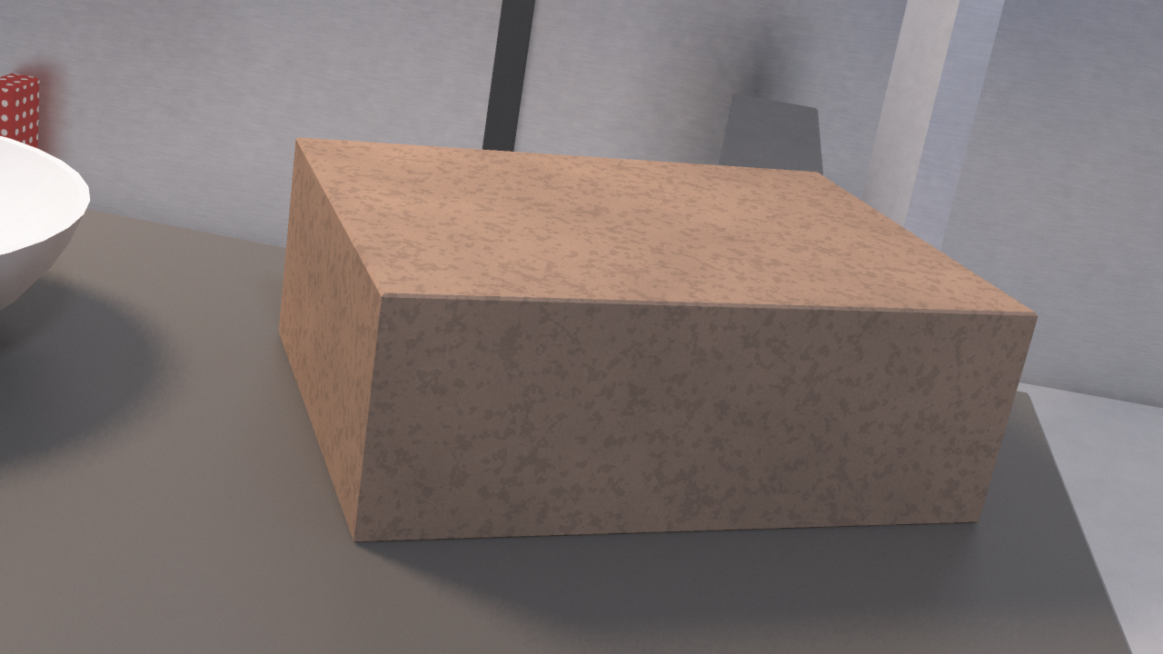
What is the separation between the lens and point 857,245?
447mm

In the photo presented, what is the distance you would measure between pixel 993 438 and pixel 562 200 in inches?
5.73

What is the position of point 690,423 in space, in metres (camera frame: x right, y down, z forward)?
(0.029, 0.026, 0.388)

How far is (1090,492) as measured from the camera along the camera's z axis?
2244mm

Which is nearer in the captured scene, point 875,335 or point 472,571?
point 472,571

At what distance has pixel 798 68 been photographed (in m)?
2.490

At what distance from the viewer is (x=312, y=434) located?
423mm

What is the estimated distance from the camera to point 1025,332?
413mm

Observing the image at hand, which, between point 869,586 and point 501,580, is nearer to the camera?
point 501,580

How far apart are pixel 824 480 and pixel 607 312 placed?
89mm

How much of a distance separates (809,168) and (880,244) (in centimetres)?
142.9

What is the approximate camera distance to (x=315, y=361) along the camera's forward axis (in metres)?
0.423

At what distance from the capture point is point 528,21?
2.476 meters

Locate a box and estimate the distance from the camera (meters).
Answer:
[631, 348], 0.373 meters

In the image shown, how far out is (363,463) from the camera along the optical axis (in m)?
0.362

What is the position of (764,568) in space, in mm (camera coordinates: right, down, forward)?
(49, 65, 391)

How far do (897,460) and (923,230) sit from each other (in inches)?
39.25

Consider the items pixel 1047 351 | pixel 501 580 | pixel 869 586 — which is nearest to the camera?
pixel 501 580
